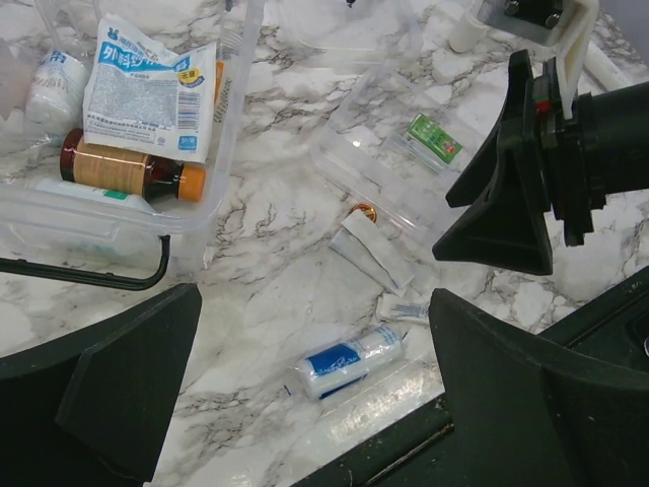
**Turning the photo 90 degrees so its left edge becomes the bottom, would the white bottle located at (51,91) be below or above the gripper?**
Below

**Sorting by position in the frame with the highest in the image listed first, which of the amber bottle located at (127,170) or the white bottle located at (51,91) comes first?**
The white bottle

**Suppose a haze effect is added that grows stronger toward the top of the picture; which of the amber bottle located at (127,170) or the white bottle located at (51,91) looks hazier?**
The white bottle

